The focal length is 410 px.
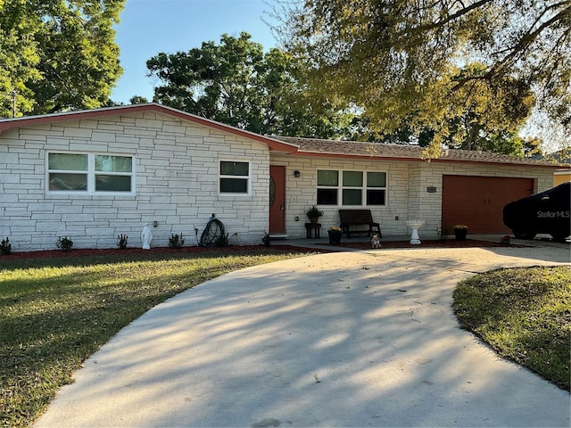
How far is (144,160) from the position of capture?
33.8ft

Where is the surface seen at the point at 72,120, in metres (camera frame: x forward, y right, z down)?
(9.60, -5.01, -2.20)

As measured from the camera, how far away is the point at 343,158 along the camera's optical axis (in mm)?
13688

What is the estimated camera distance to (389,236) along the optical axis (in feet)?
47.8

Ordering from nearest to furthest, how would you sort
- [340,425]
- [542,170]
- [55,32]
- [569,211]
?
[340,425], [569,211], [542,170], [55,32]

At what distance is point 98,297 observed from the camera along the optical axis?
5.46 metres

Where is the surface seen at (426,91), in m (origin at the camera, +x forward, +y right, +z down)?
(8.21, 2.83, -2.47)

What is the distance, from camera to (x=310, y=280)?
260 inches

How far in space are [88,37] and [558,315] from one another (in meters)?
24.2

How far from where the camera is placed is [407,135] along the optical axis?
33.4 metres

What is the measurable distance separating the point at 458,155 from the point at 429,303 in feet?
38.5

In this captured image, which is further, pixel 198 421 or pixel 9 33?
pixel 9 33

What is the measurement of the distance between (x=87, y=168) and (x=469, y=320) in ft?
29.3

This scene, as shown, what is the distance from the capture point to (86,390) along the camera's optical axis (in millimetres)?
2922

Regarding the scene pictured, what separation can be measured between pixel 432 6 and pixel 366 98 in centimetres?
197

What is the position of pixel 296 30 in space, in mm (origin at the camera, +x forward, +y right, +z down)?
(8414, 230, -3785)

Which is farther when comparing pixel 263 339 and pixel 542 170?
pixel 542 170

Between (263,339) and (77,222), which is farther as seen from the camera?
(77,222)

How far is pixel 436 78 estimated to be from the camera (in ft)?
28.0

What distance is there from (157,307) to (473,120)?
33.9 feet

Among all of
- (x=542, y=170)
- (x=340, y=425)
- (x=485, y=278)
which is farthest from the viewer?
(x=542, y=170)

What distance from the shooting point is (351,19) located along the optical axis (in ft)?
24.2

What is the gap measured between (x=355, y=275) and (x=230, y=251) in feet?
12.7
